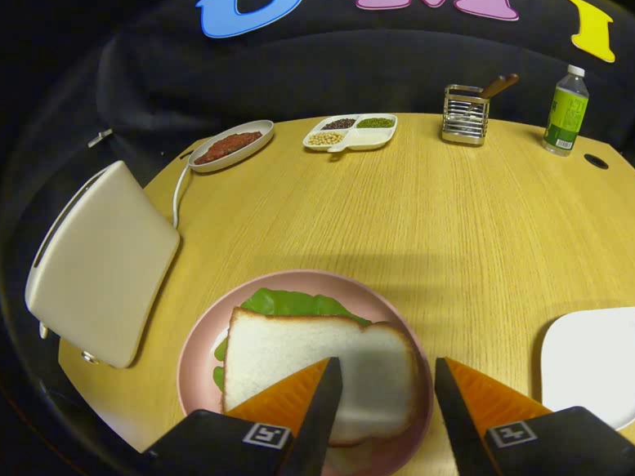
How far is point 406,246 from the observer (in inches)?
9.59

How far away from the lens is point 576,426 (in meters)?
0.030

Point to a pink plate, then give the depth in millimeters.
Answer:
(390, 311), 171 millimeters

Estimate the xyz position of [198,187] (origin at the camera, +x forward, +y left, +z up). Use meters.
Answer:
(0.478, 0.236, 0.113)

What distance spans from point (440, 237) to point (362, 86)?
490 mm

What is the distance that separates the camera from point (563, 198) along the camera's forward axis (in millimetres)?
234

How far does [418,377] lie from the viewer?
0.425 feet

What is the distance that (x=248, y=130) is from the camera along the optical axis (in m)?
0.596

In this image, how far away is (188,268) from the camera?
315 millimetres

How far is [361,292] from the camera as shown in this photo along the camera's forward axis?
0.627 ft

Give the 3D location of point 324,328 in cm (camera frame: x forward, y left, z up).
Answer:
(17.2, -0.3, -6.9)

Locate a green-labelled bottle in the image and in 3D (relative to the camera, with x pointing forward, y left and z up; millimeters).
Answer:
(566, 113), at (241, -367, 255)

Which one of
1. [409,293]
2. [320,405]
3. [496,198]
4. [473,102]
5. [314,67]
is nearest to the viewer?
[320,405]

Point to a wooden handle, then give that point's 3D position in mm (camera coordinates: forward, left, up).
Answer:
[501,85], at (239, -219, 249)

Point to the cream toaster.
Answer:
(103,261)

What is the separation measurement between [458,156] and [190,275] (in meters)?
0.411

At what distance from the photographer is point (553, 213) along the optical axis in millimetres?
221

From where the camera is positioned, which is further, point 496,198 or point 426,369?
point 496,198

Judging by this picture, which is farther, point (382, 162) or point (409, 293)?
point (382, 162)

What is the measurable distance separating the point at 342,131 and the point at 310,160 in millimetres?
96
